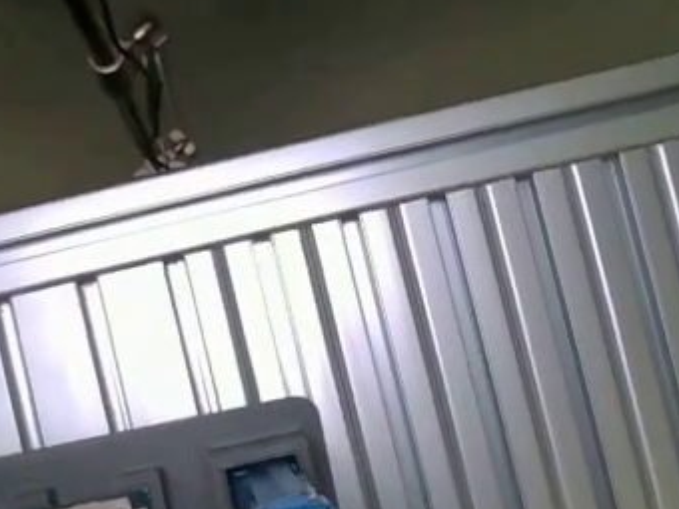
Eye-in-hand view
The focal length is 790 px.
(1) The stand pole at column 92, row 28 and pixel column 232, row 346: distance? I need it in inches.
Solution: 9.2 in
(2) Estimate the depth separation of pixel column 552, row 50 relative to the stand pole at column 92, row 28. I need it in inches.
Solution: 31.2 in
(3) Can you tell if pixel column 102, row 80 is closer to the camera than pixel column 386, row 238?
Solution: No
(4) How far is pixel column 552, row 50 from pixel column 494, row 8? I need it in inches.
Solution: 4.2 in
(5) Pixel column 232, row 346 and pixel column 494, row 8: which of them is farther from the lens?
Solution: Pixel column 494, row 8
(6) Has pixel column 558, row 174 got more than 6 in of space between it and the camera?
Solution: Yes
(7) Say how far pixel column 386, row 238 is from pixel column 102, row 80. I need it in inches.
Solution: 11.5 in
